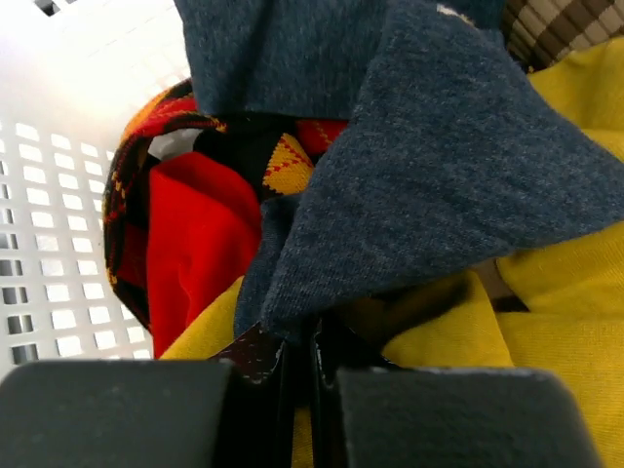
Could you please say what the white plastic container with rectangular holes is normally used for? Holding laundry
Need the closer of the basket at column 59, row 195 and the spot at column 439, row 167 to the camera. the spot at column 439, row 167
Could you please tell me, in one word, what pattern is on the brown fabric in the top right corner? Checkered
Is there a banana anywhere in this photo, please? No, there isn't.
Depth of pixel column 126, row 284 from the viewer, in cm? 15.6 cm
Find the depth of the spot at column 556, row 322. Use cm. 10.0 cm
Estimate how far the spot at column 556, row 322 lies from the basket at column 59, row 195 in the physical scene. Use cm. 18.5 cm
